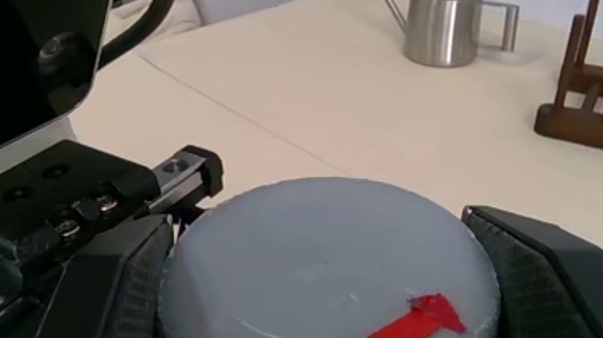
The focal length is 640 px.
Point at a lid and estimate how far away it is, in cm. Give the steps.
Position in the image: (326, 303)
Edge pixels: (160, 316), (495, 316)
Size in pixels = 495 - 160 = 335 px
Actual size ≈ 4.4 cm
Depth = focal length × actual size / size in pixels = 640 × 4.4 / 335 = 8.4 cm
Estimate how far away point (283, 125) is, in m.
0.523
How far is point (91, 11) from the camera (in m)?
0.124
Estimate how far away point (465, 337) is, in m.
0.078
